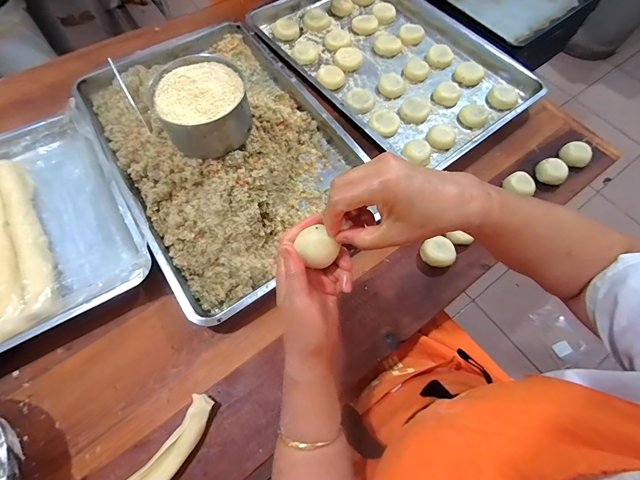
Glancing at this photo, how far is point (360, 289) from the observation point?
54.1cm

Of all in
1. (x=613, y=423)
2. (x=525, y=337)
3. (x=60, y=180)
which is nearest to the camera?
(x=613, y=423)

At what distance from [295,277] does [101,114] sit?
598mm

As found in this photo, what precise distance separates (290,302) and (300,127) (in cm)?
43.8

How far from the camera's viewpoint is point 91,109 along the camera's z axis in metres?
0.64

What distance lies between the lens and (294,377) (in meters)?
0.31

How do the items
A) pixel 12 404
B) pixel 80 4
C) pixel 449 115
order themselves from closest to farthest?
pixel 12 404, pixel 449 115, pixel 80 4

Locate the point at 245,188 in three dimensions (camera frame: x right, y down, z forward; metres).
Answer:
(-0.121, -0.083, 0.521)

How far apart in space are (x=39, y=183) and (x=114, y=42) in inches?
15.79

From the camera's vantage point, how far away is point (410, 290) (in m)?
0.55

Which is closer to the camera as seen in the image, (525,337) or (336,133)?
(336,133)

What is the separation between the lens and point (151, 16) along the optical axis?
1981 millimetres

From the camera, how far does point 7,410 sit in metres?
0.44

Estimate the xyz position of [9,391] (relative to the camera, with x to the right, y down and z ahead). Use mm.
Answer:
(-440, 215, 455)

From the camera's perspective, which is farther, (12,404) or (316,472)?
(12,404)

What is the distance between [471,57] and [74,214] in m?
0.90

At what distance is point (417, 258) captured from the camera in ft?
1.85

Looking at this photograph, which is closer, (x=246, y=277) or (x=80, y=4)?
(x=246, y=277)

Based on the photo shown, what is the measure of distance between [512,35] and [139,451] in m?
1.18

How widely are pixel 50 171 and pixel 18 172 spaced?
0.181 feet

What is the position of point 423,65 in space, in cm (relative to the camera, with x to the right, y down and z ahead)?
(23.5, -39.8, 74.4)

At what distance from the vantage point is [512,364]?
1.15 metres

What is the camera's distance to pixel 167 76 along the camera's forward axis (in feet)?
1.58
